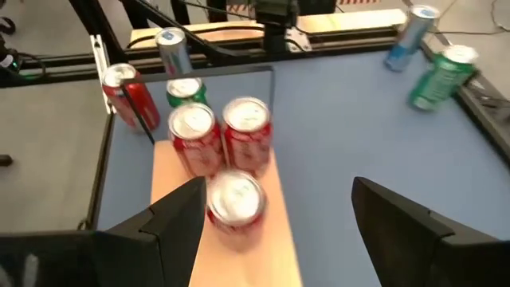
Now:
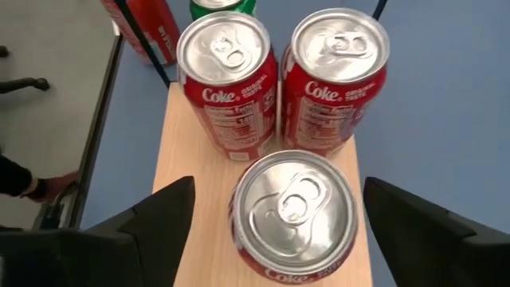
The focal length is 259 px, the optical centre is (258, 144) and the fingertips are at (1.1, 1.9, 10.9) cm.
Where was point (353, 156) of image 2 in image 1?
[275, 172]
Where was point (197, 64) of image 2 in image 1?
[179, 129]
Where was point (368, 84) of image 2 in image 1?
[263, 130]
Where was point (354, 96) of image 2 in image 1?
[257, 136]
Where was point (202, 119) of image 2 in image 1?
[183, 158]
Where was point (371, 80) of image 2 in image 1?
[264, 128]
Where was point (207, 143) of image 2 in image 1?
[183, 174]
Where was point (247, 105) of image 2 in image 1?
[207, 148]
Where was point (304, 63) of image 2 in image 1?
[231, 124]
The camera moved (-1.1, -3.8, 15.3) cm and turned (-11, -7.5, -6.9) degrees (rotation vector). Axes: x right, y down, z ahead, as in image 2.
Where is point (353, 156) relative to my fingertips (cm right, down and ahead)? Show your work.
In image 1: (275, 172)
Lens distortion: small
Corrected for the turn = (275, 172) rotated by (11, 7.5, 6.9) degrees = (309, 126)
Parallax in x = 309 - 353 = -44 px
Pixels from centre = 309 - 258 = 51 px
Depth = (focal length * move right - pixels from centre * move ahead) / parallax = (259 * (-1.1) - 51 * 15.3) / (-44) = (-284.9 - 780.3) / (-44) = -1065.2 / (-44) = 24.2 cm
Right of the camera = (x - centre x) * depth / focal length = (353 - 258) * 24.2 / 259 = 8.9 cm
Down from the camera = (y - centre y) * depth / focal length = (156 - 144) * 24.2 / 259 = 1.1 cm
From the fingertips = (right, down, depth) - fingertips = (8.9, 1.1, 24.2) - (1.1, 1.9, 10.9) = (7.8, -0.8, 13.3) cm
If I closed now, would that point be between the fingertips? no
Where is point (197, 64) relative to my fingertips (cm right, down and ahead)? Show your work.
In image 1: (179, 129)
Lens distortion: small
Corrected for the turn = (179, 129) rotated by (11, 7.5, 6.9) degrees = (218, 72)
Parallax in x = 218 - 197 = 21 px
Pixels from centre = 218 - 258 = -40 px
Depth = (focal length * move right - pixels from centre * move ahead) / parallax = (259 * (-1.1) - (-40) * 15.3) / 21 = (-284.9 - (-612)) / 21 = 327.1 / 21 = 15.6 cm
Right of the camera = (x - centre x) * depth / focal length = (197 - 258) * 15.6 / 259 = -3.7 cm
Down from the camera = (y - centre y) * depth / focal length = (64 - 144) * 15.6 / 259 = -4.8 cm
From the fingertips = (right, down, depth) - fingertips = (-3.7, -4.8, 15.6) - (1.1, 1.9, 10.9) = (-4.8, -6.7, 4.7) cm
If I closed now, would that point be between the fingertips? no
